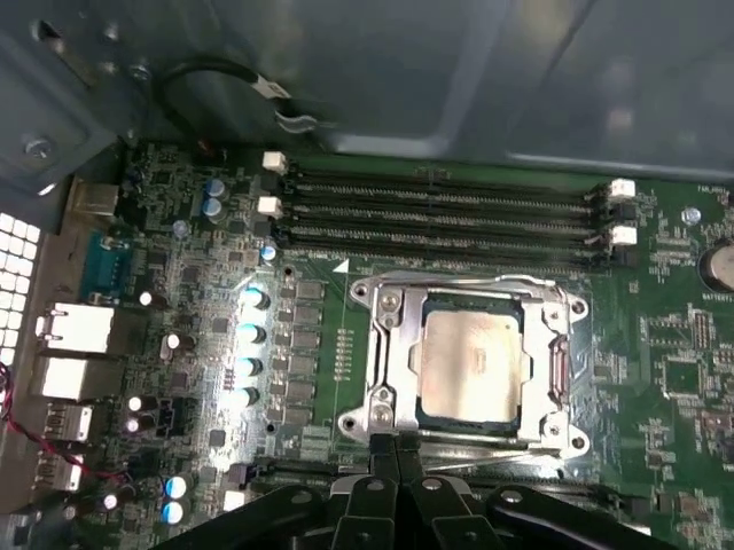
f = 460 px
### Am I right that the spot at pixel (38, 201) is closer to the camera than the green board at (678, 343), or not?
yes

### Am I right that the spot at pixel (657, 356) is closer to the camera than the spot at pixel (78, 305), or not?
no

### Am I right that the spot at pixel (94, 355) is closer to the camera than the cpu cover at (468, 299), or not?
yes

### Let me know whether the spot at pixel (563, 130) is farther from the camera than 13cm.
yes

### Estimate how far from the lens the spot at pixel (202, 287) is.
19.7cm

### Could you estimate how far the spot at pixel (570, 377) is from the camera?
19.1cm

